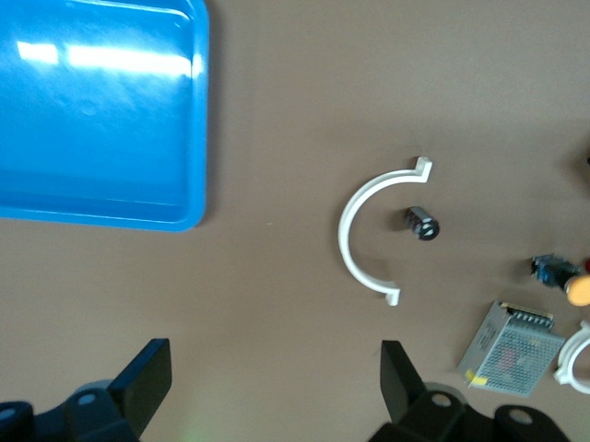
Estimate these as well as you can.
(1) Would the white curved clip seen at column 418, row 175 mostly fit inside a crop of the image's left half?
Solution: No.
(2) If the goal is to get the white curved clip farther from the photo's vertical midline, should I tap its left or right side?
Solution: Left.
